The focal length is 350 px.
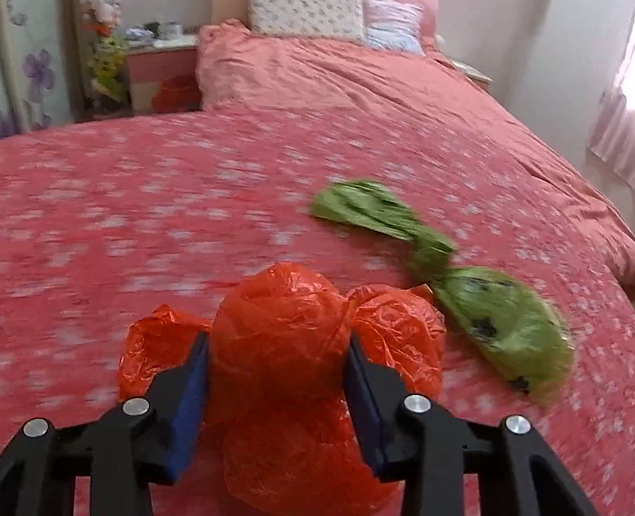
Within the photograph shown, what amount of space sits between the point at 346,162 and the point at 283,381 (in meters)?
0.221

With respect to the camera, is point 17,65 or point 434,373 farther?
point 17,65

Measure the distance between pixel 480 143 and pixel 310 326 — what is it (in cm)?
38.1

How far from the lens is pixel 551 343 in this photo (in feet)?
0.541

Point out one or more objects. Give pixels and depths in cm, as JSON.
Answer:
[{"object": "orange bag", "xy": [279, 353], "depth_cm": 10.4}, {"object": "green bag", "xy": [500, 330], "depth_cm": 16.7}, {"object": "bed", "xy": [365, 104], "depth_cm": 110.0}, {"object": "flowered quilt", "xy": [25, 250], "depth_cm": 16.2}]

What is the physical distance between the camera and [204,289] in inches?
6.88

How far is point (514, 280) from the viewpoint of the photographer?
196mm

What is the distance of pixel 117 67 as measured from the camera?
1.567 meters

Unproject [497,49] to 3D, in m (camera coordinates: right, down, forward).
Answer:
(1.624, -1.771, 2.344)

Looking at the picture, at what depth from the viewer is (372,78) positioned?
4.454 feet

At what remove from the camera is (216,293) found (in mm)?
175

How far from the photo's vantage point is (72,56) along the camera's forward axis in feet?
4.888

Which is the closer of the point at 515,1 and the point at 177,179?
the point at 177,179

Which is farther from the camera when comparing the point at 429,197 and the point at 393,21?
the point at 393,21

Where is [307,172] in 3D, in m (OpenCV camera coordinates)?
(-0.007, -0.066, 0.266)

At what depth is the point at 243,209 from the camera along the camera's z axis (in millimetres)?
223

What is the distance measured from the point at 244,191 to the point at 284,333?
0.501 ft

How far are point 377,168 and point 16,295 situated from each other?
0.282 m
